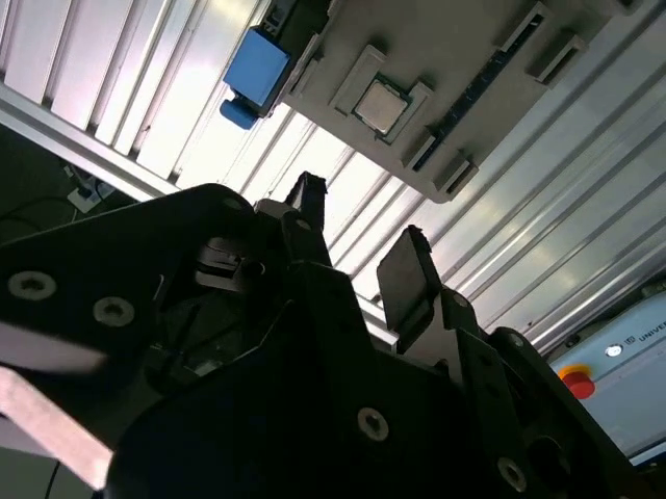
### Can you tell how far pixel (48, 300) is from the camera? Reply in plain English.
Relative to the camera, pixel (48, 300) sits at a depth of 6.3 cm.

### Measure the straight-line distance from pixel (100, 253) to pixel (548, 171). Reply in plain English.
Taking depth into account, pixel (100, 253) and pixel (548, 171) are 38.0 cm apart.

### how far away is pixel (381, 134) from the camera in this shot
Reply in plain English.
Seen from the camera, pixel (381, 134) lies at a depth of 33.6 cm.

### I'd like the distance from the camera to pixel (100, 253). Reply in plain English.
From the look of it, pixel (100, 253) is 7.5 cm from the camera.

